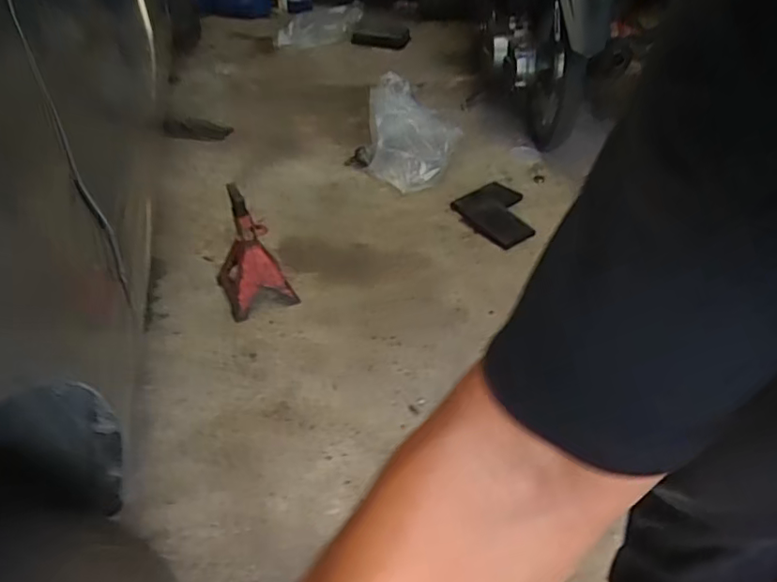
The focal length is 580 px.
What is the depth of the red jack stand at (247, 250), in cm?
135.1
